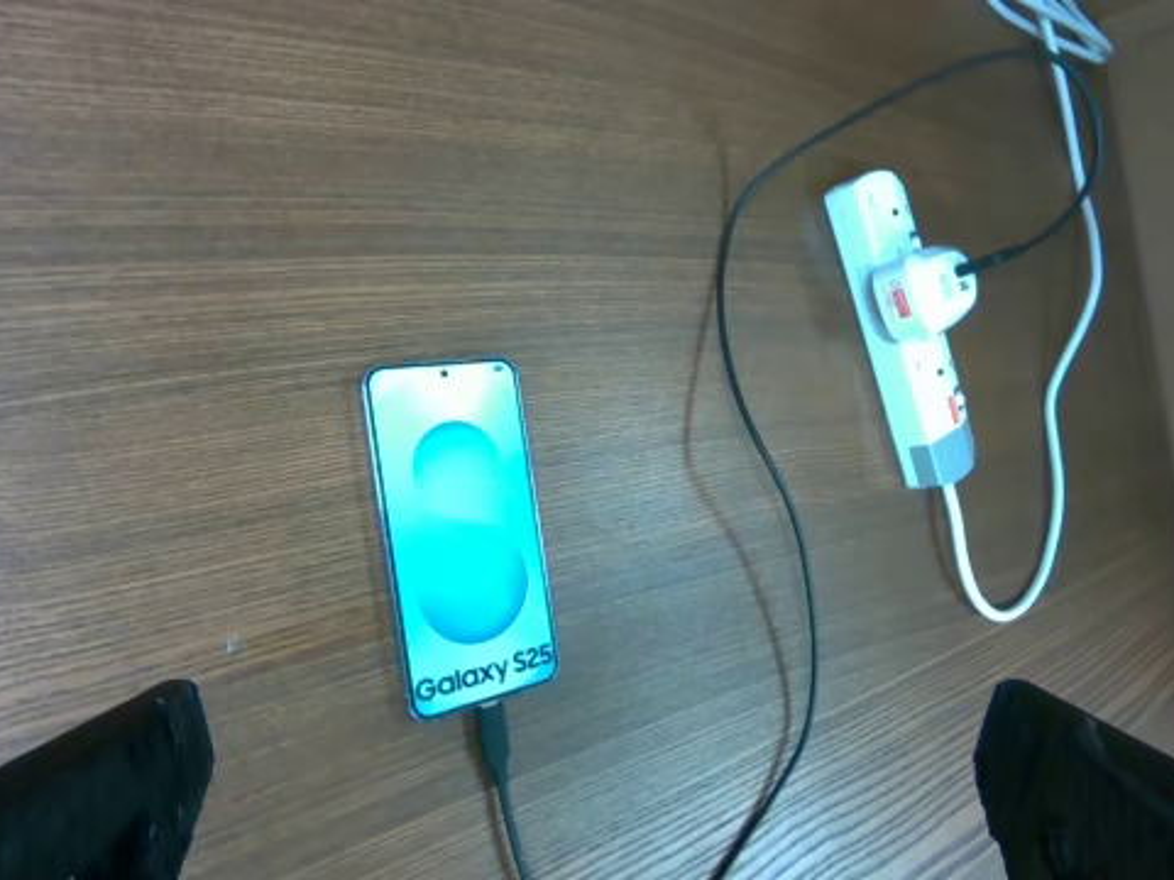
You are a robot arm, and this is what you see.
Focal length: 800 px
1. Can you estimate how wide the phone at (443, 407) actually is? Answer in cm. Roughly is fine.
roughly 7 cm
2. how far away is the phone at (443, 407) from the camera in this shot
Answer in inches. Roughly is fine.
roughly 13 in
